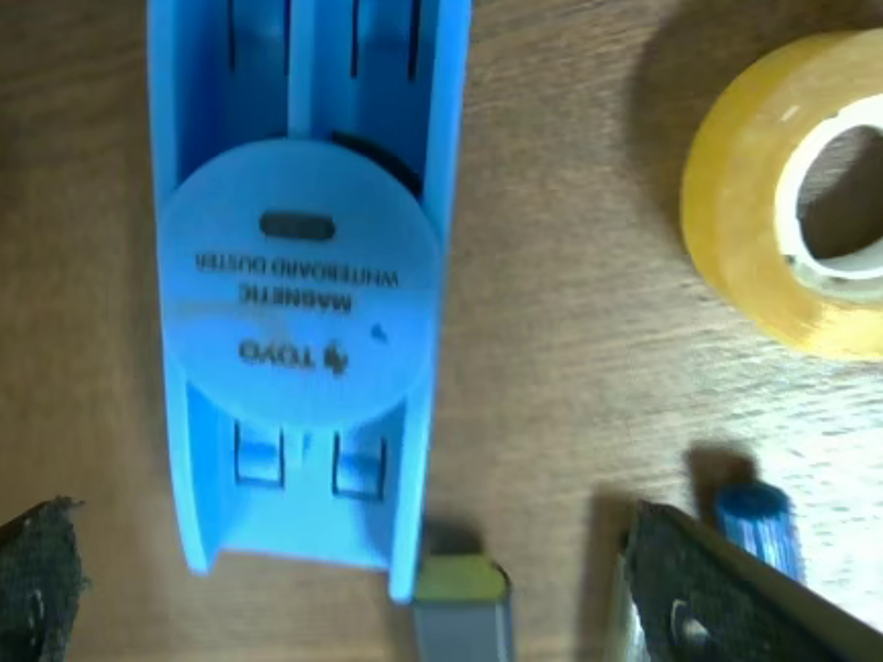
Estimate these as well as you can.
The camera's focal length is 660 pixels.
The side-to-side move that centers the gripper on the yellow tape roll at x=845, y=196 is 0.09 m to the right.
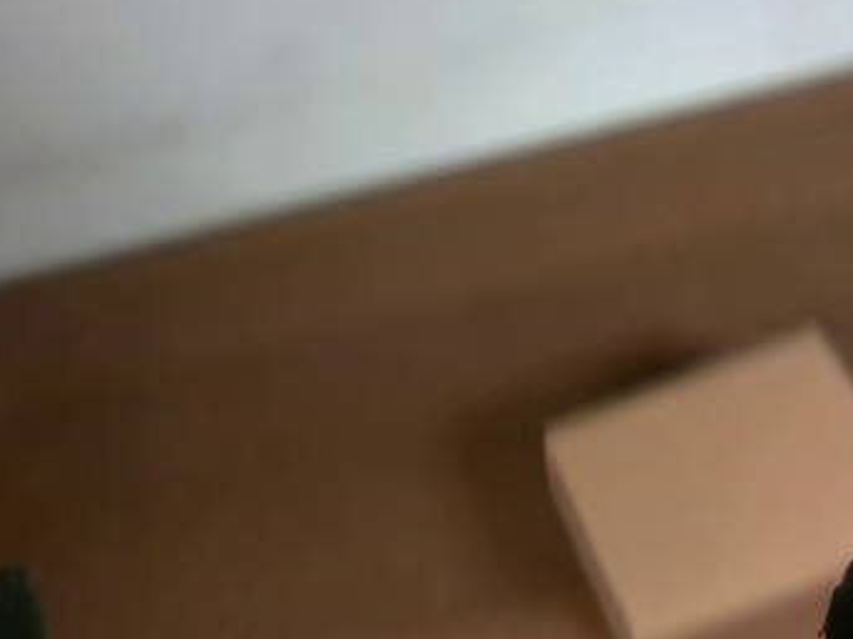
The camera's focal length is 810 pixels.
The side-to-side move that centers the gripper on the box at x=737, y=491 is 0.18 m to the right.
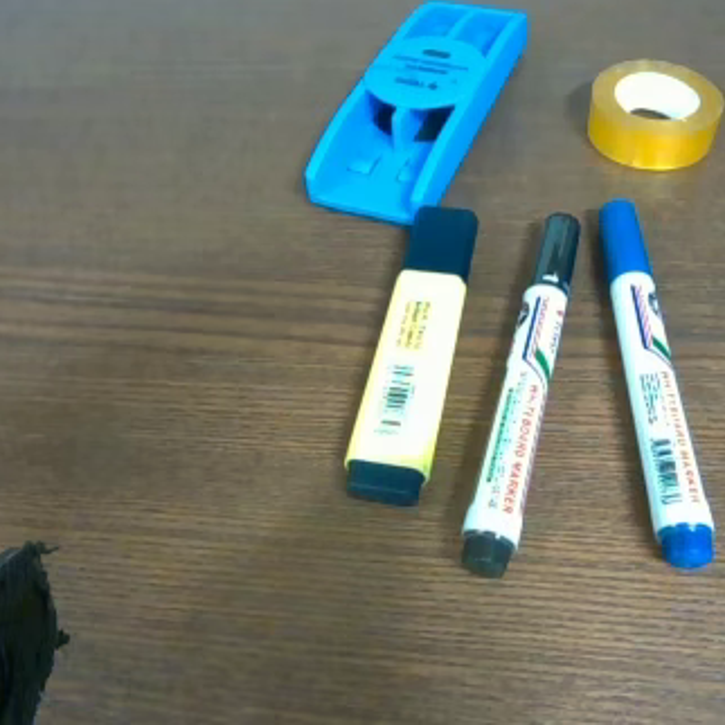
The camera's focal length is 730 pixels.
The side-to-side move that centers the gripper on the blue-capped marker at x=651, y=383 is 0.07 m to the right.
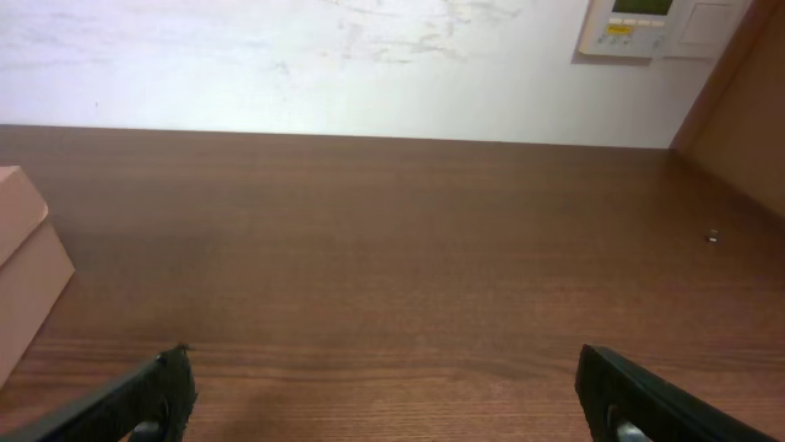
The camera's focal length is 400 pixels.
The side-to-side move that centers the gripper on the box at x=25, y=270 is 0.25 m to the left.
